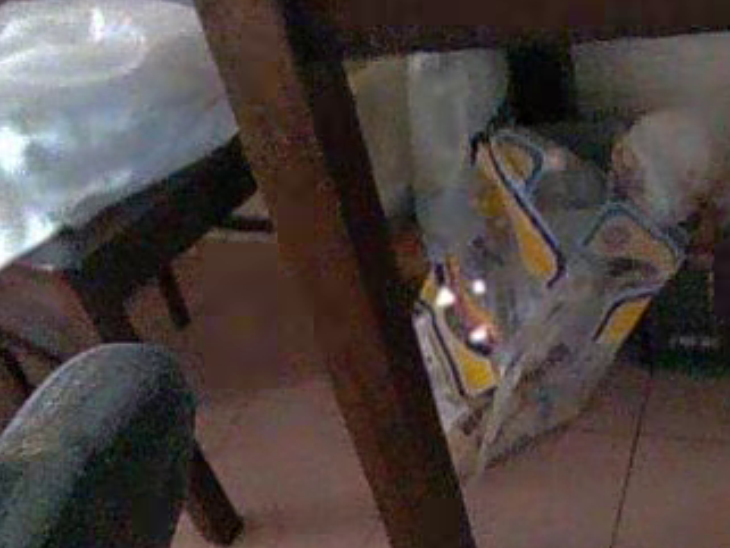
If I'm looking through this camera, how far away is point (x=337, y=248)?
a: 109.2 cm
b: 65.8 cm
b

Now determine: the table leg near (x=355, y=285) or point (x=408, y=528), which is farther from the camera?
a: the table leg near (x=355, y=285)
b: point (x=408, y=528)
b

How far from the camera would you say point (x=578, y=358) is?
a: 300.8 cm
b: 97.9 cm
c: 171.6 cm
d: 527.3 cm
b

Does point (x=342, y=35) or point (x=490, y=333) sit farther from the camera?
a: point (x=490, y=333)
b: point (x=342, y=35)
a

